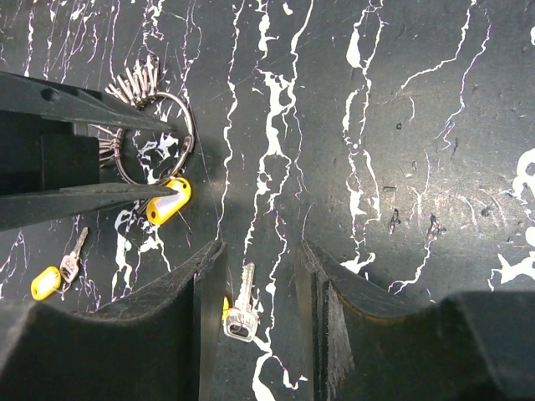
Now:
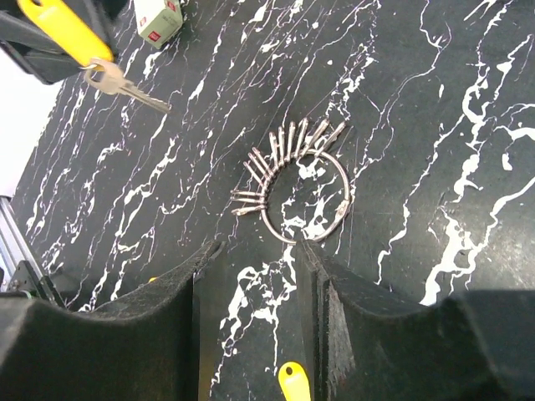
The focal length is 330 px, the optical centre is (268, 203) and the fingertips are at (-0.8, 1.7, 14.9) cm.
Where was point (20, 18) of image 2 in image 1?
out of view
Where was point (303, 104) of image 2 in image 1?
[122, 45]
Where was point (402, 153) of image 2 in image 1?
[213, 42]
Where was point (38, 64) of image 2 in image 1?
out of view
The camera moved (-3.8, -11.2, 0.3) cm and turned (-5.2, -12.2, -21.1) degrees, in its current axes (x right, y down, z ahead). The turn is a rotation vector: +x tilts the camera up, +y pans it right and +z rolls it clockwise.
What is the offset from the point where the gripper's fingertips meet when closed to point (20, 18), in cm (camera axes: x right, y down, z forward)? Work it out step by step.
In image 1: out of view, so can't triangulate
Depth by eye ≈ 19.6 cm
Right of the camera ≈ -14.9 cm
Down from the camera ≈ -11.1 cm
Offset = (right, down, depth) - fingertips = (-14.9, -11.1, 19.6) - (-0.8, 1.7, 14.9) = (-14.1, -12.8, 4.7) cm
Between the fingers? no
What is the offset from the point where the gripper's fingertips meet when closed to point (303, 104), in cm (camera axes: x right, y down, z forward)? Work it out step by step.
In image 1: (122, 45)
Lens distortion: small
Corrected for the turn = (122, 45) rotated by (5.2, 12.2, 21.1) degrees = (263, -14)
Parallax in y = -14 - 104 = -118 px
Pixels from centre = -14 - 203 = -217 px
Depth = (focal length * move down - pixels from centre * move ahead) / parallax = (330 * (-11.2) - (-217) * 0.3) / (-118) = (-3696 - (-65.1)) / (-118) = -3630.9 / (-118) = 30.8 cm
Right of the camera = (x - centre x) * depth / focal length = (303 - 268) * 30.8 / 330 = 3.3 cm
Down from the camera = (y - centre y) * depth / focal length = (104 - 203) * 30.8 / 330 = -9.2 cm
Offset = (right, down, depth) - fingertips = (3.3, -9.2, 30.8) - (-0.8, 1.7, 14.9) = (4.1, -10.9, 15.9) cm
Between the fingers? no
